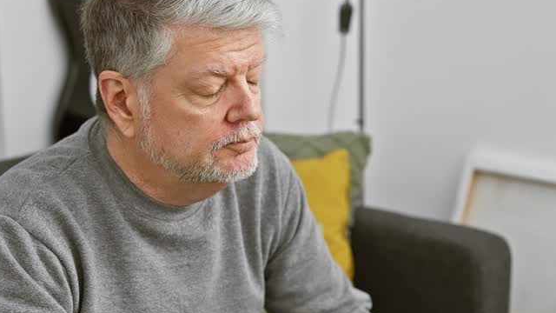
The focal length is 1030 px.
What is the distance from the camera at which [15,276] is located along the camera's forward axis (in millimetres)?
1213

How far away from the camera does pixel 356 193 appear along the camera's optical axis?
2232mm

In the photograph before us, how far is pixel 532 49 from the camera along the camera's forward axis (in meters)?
2.27

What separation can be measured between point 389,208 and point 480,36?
521 mm

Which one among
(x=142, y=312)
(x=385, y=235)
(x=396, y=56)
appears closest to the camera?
(x=142, y=312)

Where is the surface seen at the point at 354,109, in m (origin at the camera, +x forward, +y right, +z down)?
(2.68, 0.20, -0.12)

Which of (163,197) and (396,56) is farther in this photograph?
(396,56)

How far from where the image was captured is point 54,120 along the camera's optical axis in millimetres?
2415

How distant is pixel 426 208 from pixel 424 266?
533 mm

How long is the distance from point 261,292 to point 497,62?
1.04 metres

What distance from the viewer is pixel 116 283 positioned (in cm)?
136

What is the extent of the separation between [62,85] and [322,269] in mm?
1069

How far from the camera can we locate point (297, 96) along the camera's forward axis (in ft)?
8.87

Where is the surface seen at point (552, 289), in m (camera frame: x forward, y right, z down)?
(2.25, 0.61, 0.29)

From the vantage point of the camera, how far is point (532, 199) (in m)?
2.29

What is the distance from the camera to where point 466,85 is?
241 centimetres

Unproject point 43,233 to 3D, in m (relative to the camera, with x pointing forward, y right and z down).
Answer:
(1.27, -0.28, 0.09)

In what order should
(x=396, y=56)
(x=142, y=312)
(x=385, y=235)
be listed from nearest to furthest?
(x=142, y=312)
(x=385, y=235)
(x=396, y=56)

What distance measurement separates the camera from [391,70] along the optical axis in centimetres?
257

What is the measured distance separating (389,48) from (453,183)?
1.22 feet

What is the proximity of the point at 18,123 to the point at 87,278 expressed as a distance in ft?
3.67

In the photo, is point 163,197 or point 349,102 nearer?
point 163,197

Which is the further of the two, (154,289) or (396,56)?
(396,56)
